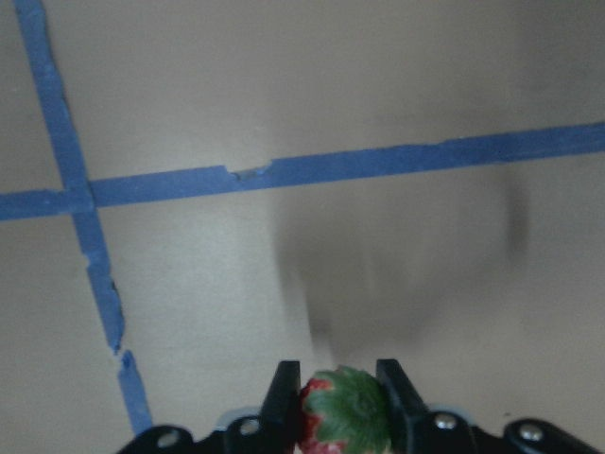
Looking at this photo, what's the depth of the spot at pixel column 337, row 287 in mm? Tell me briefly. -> Roughly 165 mm from the viewpoint.
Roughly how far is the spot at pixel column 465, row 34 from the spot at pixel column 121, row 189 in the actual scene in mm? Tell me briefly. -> It's about 127 mm.
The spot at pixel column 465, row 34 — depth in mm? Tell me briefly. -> Somewhere near 139 mm.
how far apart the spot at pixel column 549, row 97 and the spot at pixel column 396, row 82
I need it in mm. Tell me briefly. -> Approximately 51 mm.
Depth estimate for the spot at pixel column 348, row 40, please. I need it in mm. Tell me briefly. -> That's 141 mm.
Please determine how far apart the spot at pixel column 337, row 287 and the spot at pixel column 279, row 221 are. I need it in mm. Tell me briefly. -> Approximately 33 mm.
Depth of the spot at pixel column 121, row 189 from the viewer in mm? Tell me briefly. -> The camera is 157 mm from the spot at pixel column 121, row 189.
